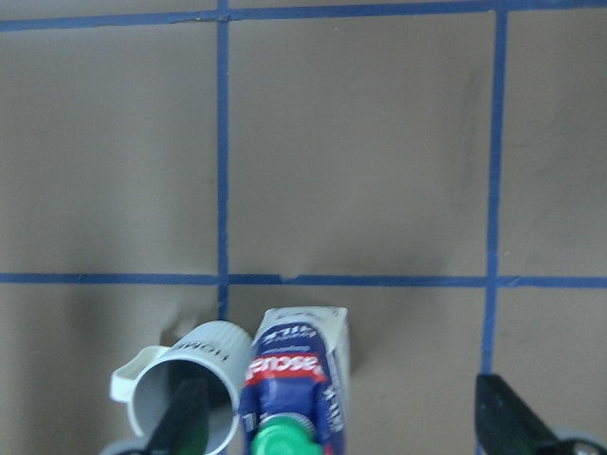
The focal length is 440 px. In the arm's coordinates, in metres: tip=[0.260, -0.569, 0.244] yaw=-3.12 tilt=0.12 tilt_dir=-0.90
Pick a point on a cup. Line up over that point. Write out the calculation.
Cup: at (213, 353)
Spot straight below the gripper: (339, 286)
Error right in the picture ≈ -0.098 m
Error up in the picture ≈ -0.040 m
Picture right, in the arm's axes = (cos(yaw), sin(yaw)) = (cos(-3.12), sin(-3.12)) = (-1.000, -0.022)
Picture up, in the arm's axes = (-sin(yaw), cos(yaw)) = (0.022, -1.000)
Move = error right * picture right + error up * picture up = -0.098 * (-1.000, -0.022) + (-0.040) * (0.022, -1.000) = (0.097, 0.042) m
Goal = tip + move = (0.260, -0.569) + (0.097, 0.042) = (0.357, -0.527) m
Distance to move = sqrt(0.097^2 + 0.042^2) = 0.106 m
Lined up before the move (within 0.02 m)? 0.106 >= 0.02, so no
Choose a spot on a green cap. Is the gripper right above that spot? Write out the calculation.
Green cap: at (281, 436)
Spot straight below the gripper: (339, 286)
Error right in the picture ≈ -0.030 m
Error up in the picture ≈ -0.049 m
Picture right, in the arm's axes = (cos(yaw), sin(yaw)) = (cos(-3.12), sin(-3.12)) = (-1.000, -0.022)
Picture up, in the arm's axes = (-sin(yaw), cos(yaw)) = (0.022, -1.000)
Move = error right * picture right + error up * picture up = -0.030 * (-1.000, -0.022) + (-0.049) * (0.022, -1.000) = (0.029, 0.050) m
Goal = tip + move = (0.260, -0.569) + (0.029, 0.050) = (0.289, -0.519) m
Distance to move = sqrt(0.029^2 + 0.050^2) = 0.058 m
Lined up (within 0.02 m)? 0.058 >= 0.02, so no
